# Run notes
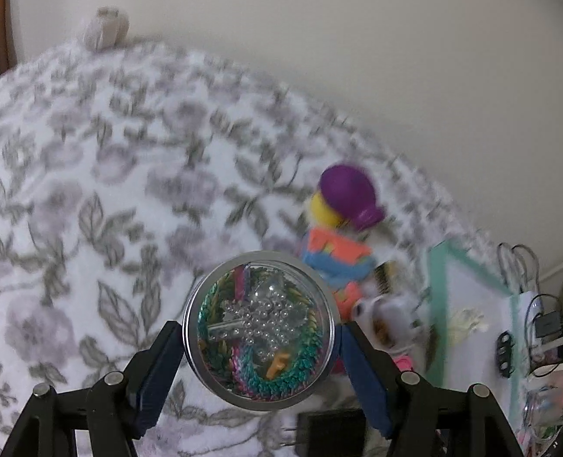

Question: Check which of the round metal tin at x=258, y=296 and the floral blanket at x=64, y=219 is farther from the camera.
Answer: floral blanket

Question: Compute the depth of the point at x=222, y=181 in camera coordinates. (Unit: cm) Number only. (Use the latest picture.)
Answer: 26.9

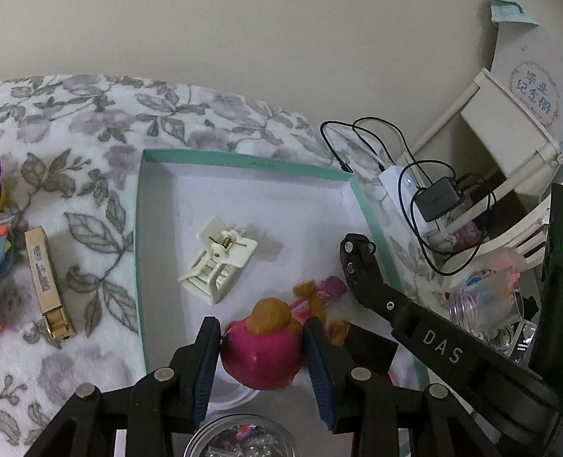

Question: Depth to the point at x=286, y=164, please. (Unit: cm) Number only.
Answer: 26.4

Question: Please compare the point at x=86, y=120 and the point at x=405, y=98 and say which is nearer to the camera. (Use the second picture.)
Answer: point at x=86, y=120

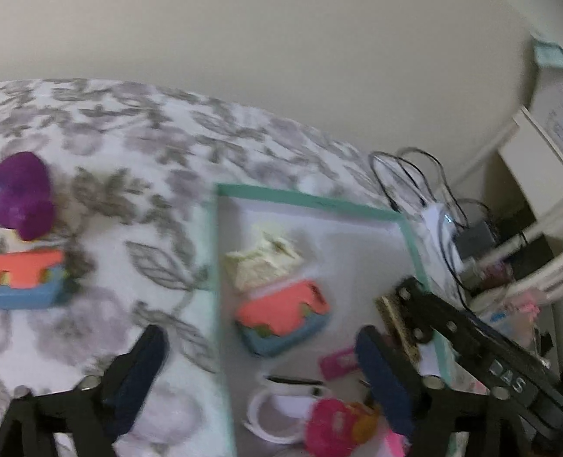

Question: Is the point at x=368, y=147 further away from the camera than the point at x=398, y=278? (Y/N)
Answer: Y.

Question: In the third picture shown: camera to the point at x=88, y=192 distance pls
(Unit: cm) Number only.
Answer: 18.5

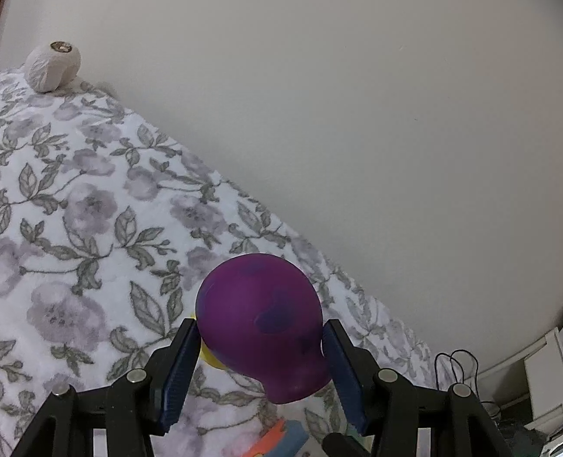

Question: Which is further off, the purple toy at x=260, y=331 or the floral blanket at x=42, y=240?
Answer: floral blanket

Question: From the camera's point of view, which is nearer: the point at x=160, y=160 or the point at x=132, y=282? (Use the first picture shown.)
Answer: point at x=132, y=282

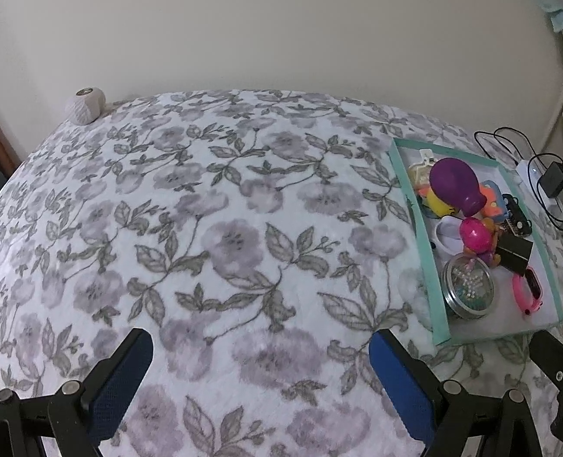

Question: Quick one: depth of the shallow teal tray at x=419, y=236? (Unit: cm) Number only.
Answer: 27.5

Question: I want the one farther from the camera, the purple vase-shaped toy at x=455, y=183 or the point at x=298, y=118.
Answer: point at x=298, y=118

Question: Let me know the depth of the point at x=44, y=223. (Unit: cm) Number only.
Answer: 31.8

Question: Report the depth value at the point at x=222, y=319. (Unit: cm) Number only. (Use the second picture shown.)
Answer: 17.7

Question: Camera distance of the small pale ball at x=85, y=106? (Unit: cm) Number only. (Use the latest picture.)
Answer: 47.3

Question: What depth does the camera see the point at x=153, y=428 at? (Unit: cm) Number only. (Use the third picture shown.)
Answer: 12.0

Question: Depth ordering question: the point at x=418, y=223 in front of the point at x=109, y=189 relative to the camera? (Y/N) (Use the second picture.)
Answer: N.

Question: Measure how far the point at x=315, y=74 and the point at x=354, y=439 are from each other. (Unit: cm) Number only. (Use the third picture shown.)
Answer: 41.4

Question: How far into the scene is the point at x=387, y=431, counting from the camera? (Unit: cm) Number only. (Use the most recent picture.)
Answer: 16.6

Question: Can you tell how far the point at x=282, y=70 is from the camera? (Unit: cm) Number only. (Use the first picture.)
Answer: 44.6

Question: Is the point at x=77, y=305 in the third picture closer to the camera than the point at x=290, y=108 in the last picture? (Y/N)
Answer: Y.

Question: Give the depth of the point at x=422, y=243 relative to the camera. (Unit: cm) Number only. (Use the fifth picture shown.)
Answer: 26.5

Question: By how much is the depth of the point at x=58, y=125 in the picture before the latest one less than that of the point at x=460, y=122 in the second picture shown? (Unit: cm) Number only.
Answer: 19.8

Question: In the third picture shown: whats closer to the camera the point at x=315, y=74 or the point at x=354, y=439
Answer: point at x=354, y=439

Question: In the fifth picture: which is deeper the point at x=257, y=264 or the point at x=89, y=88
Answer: point at x=89, y=88

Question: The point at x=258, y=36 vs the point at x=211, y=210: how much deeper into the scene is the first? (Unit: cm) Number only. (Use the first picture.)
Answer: 16.2

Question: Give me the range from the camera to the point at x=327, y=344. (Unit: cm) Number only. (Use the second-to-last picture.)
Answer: 10.1

